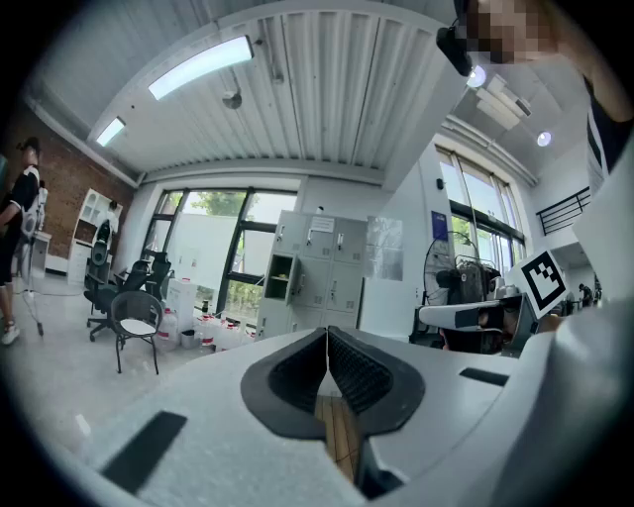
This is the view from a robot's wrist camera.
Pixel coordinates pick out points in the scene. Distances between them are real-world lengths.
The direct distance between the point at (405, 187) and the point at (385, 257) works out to 1.41 metres.
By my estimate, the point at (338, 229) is 1.44 metres from the camera.
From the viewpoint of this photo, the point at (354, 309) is 1.28 metres away.
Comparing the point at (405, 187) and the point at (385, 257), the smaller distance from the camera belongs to the point at (385, 257).
